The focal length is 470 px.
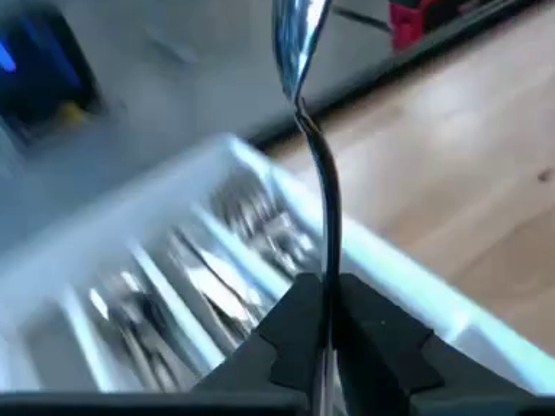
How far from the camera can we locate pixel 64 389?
32.2 cm

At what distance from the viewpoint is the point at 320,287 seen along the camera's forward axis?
94 mm

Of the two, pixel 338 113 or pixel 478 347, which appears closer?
pixel 478 347

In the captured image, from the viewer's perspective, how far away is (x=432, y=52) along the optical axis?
0.546 meters

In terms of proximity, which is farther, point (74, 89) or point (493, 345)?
point (74, 89)

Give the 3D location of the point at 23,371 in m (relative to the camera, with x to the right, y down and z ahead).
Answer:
(-0.176, 0.114, 0.325)

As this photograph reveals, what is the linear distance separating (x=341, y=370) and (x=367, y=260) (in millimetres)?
217

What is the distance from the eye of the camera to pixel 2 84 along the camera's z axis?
226.2 cm

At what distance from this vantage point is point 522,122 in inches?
16.99

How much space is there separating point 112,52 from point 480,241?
310.1 cm

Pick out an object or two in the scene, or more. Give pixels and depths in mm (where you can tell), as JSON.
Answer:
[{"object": "spoon", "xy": [305, 5]}, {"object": "white tray", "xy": [428, 294], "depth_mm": 269}]

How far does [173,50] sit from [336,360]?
118.32 inches

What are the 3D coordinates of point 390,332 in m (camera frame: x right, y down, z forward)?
(0.018, 0.020, 0.074)

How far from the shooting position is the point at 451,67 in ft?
1.731

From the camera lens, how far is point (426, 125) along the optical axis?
18.19 inches

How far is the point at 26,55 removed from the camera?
89.12 inches

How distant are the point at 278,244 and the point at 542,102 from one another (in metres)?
0.300

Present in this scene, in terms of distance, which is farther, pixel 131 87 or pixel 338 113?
pixel 131 87
